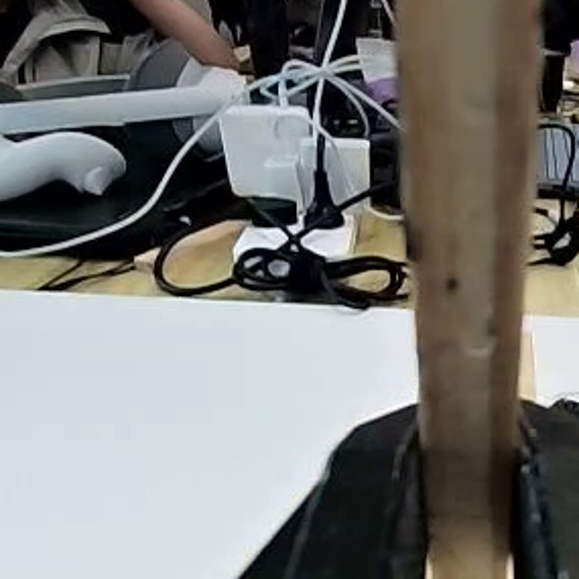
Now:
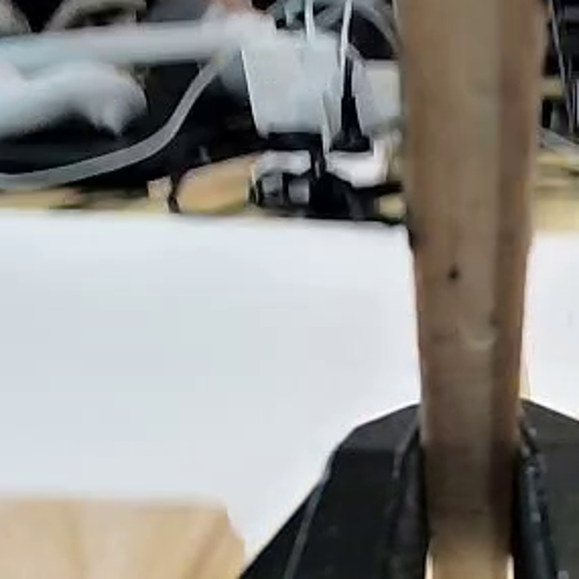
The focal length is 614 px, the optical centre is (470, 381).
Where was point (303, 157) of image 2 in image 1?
[280, 234]
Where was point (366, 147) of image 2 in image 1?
[338, 221]
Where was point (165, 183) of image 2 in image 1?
[150, 252]
